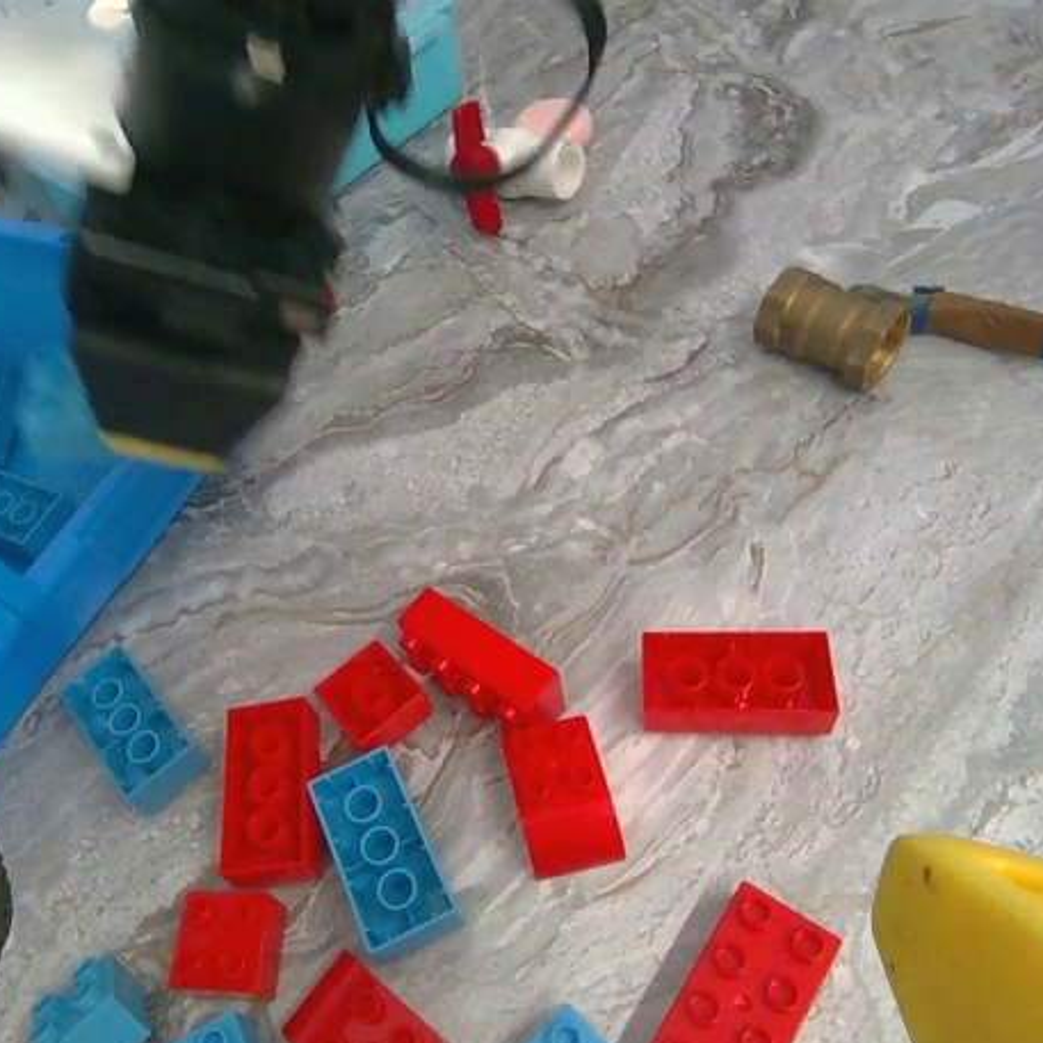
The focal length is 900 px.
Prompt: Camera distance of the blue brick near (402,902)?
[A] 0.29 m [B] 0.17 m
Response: [A]

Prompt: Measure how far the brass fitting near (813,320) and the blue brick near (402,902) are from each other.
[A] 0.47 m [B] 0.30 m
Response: [B]

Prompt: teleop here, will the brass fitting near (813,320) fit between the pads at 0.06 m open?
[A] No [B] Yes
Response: [B]

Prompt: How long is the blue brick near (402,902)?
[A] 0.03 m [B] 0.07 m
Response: [B]

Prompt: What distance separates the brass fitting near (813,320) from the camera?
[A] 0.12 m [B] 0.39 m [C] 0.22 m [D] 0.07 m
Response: [B]

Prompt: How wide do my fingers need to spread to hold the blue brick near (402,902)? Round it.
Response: 0.03 m.

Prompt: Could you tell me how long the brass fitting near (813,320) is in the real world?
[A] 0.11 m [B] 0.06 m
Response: [B]

